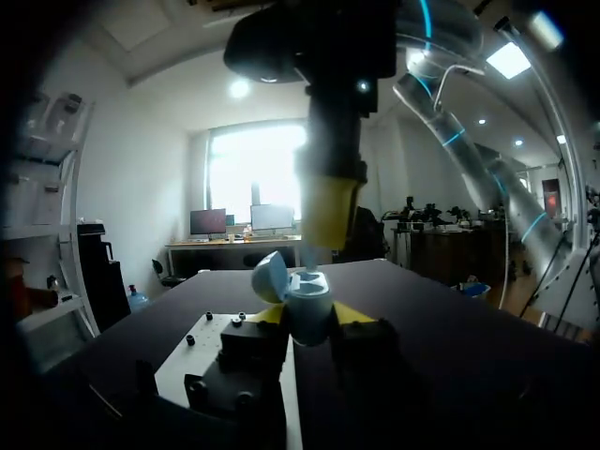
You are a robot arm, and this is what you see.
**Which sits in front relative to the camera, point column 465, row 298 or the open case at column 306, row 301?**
The open case at column 306, row 301, by the look of it.

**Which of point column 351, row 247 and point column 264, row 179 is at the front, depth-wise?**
Point column 351, row 247 is nearer the lens.

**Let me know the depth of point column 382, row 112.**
It's about 2.5 metres away.

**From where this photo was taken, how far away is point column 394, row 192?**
Somewhere near 2.7 metres.

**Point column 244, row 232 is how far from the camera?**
2.3 metres.

